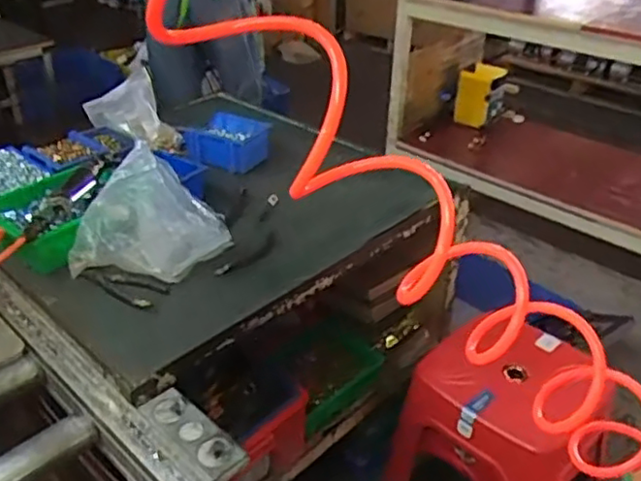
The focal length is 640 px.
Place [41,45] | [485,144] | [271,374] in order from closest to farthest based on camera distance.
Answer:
[271,374], [41,45], [485,144]

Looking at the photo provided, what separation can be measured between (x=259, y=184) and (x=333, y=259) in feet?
0.887

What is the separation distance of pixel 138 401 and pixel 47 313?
0.224m

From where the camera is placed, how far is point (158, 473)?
729 mm

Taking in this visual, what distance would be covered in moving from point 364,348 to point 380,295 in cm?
12.6

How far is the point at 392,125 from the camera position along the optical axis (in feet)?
7.224

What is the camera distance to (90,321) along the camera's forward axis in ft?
2.954

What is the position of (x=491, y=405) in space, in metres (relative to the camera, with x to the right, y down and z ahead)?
(0.295, 0.285, 1.135)

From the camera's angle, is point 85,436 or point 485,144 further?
point 485,144

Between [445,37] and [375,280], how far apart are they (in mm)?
1333

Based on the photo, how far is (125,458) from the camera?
769mm

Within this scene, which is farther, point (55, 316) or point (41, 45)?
point (41, 45)

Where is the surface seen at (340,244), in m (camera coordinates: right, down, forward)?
(0.035, 0.007, 1.128)

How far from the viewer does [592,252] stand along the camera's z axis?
209.4cm

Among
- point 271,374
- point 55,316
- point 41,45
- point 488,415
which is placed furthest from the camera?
point 41,45

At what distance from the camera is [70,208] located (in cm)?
104.5

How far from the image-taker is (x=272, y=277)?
105.4 centimetres

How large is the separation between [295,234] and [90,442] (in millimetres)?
484

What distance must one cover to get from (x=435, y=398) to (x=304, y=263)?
35.4 cm

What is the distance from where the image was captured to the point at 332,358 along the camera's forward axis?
4.521 ft

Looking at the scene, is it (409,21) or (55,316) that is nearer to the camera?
(55,316)

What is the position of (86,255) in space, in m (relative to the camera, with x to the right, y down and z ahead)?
(-0.369, 0.024, 1.004)

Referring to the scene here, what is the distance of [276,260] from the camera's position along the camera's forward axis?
3.565 ft
